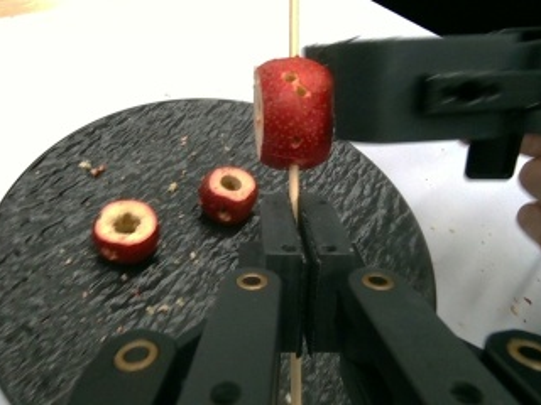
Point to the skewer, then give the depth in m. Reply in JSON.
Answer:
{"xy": [295, 179], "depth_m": 0.098}

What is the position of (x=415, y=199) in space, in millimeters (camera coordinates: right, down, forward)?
(97, -2, 250)

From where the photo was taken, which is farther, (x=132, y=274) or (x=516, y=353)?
(x=132, y=274)

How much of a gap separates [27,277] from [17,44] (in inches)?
9.18

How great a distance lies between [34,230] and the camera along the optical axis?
162mm

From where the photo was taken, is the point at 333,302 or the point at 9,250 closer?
the point at 333,302

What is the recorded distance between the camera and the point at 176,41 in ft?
1.087

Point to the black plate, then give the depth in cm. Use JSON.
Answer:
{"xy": [51, 279], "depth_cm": 15.1}

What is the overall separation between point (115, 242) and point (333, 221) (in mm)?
106

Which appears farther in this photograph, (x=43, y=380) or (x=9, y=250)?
(x=9, y=250)

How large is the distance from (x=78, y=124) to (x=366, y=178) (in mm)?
189

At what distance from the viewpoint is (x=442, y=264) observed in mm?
218

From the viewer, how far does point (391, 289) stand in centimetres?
6.9

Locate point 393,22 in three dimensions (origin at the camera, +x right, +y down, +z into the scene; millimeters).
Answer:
(151, -222, 455)

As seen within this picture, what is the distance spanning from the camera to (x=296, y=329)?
0.265ft

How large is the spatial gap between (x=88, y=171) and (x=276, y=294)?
162 millimetres

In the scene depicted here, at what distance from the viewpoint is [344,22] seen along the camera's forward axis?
0.429 metres

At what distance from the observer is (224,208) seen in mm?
185

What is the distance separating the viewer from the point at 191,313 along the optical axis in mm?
160
